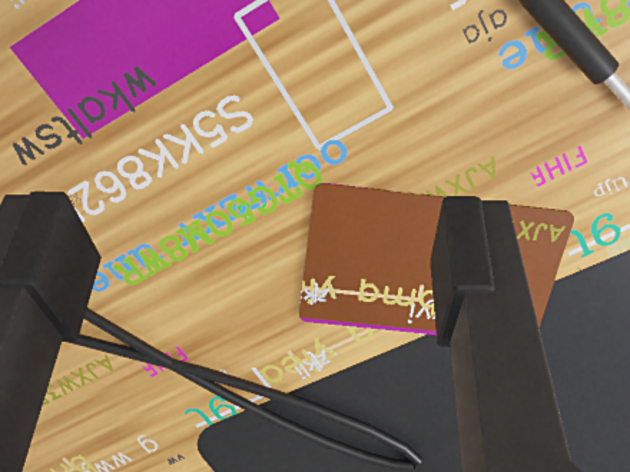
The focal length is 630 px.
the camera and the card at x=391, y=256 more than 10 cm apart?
yes
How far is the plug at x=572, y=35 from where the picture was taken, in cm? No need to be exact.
17 cm
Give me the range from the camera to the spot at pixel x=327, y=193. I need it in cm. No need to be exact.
20 cm
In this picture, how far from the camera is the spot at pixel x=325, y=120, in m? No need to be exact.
0.19 m
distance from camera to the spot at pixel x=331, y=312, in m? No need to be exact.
0.22 m
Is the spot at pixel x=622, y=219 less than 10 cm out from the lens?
no
